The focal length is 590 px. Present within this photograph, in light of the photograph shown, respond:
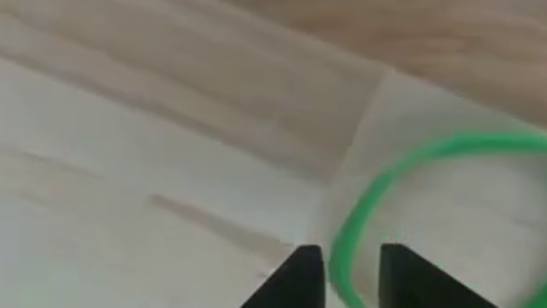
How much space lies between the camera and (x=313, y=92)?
0.114 m

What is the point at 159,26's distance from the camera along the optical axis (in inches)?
4.40

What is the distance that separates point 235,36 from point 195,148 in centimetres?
2.5

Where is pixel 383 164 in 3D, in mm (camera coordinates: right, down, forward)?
(23, 2, 120)

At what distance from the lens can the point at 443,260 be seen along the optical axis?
0.128 m

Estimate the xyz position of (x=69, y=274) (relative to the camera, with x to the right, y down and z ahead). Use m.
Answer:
(-0.048, 0.029, 0.141)

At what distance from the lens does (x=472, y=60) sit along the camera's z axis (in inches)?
4.26

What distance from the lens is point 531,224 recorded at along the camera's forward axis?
0.396 ft

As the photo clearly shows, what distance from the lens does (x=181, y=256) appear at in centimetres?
13.5

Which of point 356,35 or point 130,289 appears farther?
point 130,289

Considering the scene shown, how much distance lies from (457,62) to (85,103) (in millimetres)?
73

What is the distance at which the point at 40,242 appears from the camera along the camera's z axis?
137 mm

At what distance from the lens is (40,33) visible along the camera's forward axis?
11.5 centimetres

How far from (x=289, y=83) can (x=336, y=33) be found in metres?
0.013

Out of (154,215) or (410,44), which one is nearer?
(410,44)

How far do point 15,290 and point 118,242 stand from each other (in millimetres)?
32

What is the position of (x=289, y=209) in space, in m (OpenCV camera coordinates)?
(0.004, 0.012, 0.127)

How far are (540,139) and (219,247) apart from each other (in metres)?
0.072

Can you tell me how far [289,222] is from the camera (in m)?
0.128

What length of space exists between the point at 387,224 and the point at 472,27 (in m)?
0.045
